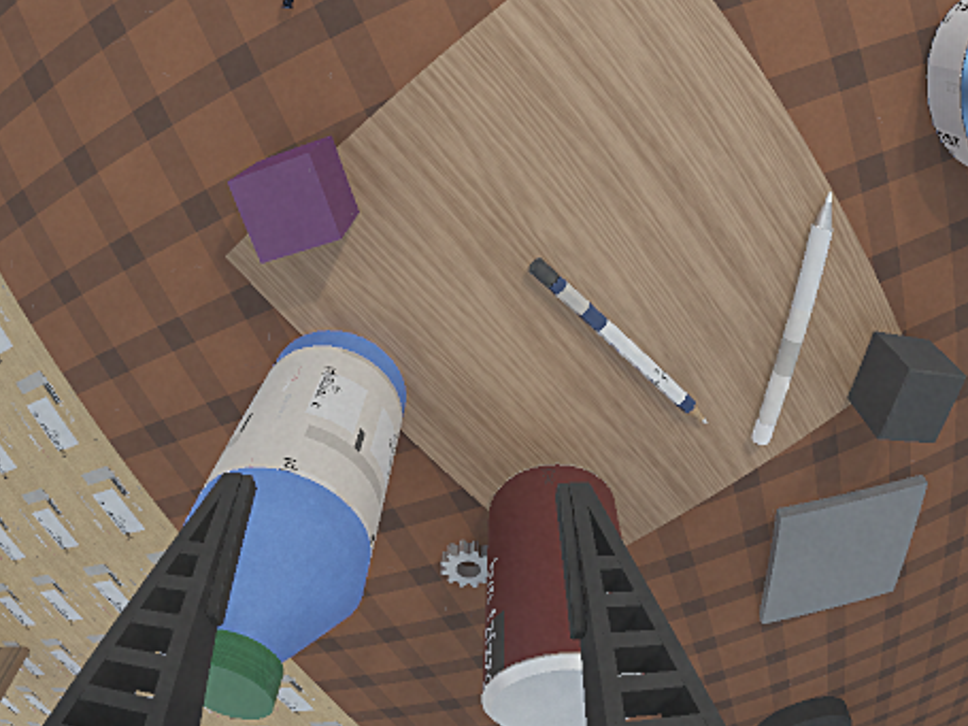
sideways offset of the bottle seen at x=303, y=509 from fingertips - left: 4 cm
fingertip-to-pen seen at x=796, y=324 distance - 22 cm
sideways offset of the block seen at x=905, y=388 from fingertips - right: 21 cm
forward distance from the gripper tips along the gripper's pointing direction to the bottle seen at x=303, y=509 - 3 cm
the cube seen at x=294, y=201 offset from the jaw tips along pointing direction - 13 cm
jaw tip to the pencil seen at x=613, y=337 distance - 17 cm
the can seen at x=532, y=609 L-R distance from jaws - right: 4 cm
